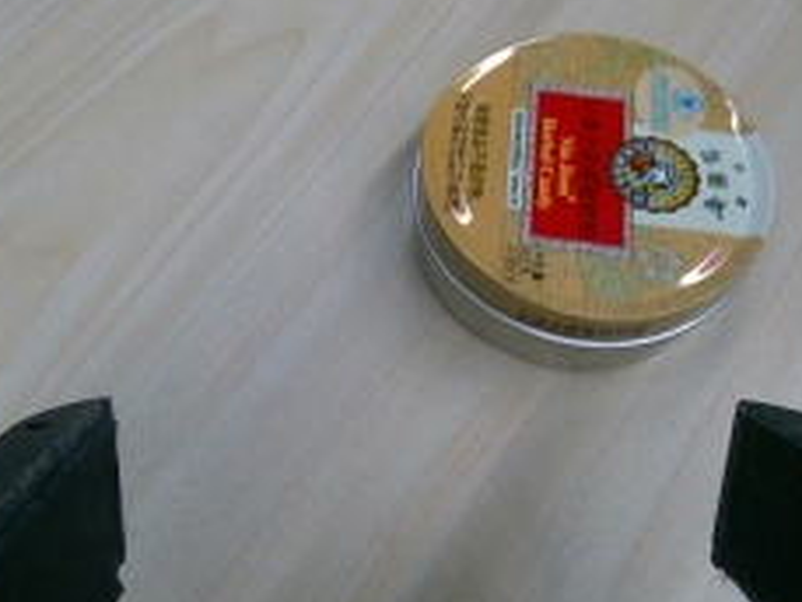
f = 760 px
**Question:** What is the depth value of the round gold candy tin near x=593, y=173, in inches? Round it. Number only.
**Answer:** 6

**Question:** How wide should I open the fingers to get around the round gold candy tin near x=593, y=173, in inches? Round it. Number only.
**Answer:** 3

